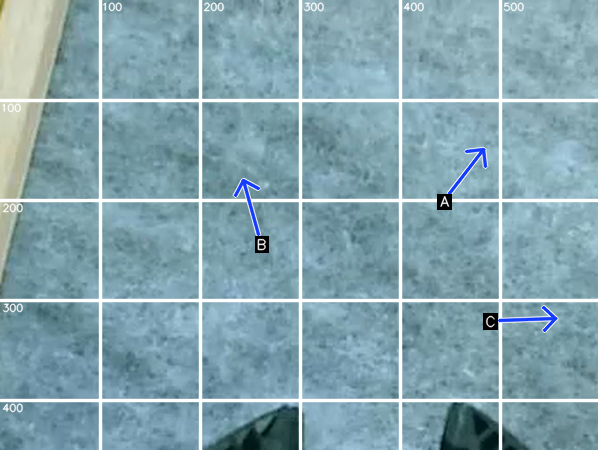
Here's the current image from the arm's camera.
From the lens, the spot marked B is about 16.7 centimeters away.
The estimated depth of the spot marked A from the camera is 17.6 centimeters.
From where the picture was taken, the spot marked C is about 16.2 centimeters away.
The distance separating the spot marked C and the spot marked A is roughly 4.2 centimeters.
